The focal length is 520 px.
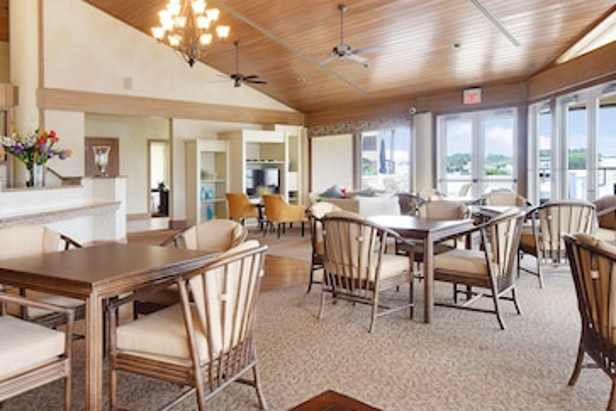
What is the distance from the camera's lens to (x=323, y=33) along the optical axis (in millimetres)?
7616

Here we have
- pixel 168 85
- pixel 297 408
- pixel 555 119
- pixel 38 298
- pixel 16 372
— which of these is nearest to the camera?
pixel 297 408

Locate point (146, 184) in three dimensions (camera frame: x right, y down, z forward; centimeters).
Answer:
(-361, -48, 1123)

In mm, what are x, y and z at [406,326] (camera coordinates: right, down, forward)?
(708, 887, 4037)

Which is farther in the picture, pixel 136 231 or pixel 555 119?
pixel 136 231

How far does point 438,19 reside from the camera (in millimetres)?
6711

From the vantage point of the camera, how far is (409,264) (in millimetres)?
4189

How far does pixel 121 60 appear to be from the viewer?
28.1 ft

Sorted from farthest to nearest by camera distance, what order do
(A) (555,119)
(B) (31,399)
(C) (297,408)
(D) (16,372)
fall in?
1. (A) (555,119)
2. (B) (31,399)
3. (D) (16,372)
4. (C) (297,408)

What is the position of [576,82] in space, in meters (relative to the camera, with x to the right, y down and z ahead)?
(3.51, -1.66, 7.21)

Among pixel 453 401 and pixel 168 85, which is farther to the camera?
pixel 168 85

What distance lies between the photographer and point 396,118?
10031 mm

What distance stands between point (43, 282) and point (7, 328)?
28cm

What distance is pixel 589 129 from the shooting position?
727 cm

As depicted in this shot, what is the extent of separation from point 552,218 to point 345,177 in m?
6.46

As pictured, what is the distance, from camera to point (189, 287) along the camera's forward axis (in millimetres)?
2366

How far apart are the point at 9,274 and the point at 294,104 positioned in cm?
930

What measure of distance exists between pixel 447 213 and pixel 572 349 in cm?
196

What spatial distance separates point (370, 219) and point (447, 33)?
3982 millimetres

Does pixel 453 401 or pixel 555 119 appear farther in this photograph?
pixel 555 119

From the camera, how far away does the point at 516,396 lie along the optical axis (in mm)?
2910

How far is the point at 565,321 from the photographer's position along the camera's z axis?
4258mm

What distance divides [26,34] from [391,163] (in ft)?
23.3
